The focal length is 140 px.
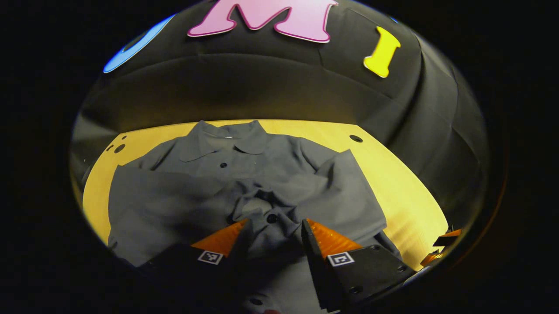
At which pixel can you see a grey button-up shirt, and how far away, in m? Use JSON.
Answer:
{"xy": [244, 165], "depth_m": 0.264}

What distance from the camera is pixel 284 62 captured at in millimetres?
279

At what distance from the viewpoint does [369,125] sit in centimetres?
53.8

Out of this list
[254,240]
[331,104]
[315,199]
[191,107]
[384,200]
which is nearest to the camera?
[254,240]

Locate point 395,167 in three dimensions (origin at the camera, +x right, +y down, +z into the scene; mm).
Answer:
(376, 25, 333)

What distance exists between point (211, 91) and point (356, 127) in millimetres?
571

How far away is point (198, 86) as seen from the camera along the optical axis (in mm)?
284

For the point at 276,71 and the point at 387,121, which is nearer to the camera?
the point at 276,71

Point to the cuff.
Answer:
[255, 205]

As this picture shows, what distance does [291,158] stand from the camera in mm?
277

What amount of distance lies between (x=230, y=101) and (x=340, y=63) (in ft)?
1.178

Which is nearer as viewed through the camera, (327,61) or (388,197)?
(388,197)

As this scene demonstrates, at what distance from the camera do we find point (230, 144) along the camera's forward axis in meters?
0.317

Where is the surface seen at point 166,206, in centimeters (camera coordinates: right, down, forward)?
(-16.3, 7.6, 14.3)

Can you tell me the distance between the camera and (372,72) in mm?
312

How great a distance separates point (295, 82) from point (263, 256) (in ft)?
1.438

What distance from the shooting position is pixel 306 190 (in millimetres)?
211

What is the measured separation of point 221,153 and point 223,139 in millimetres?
59

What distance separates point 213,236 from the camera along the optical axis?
90 mm
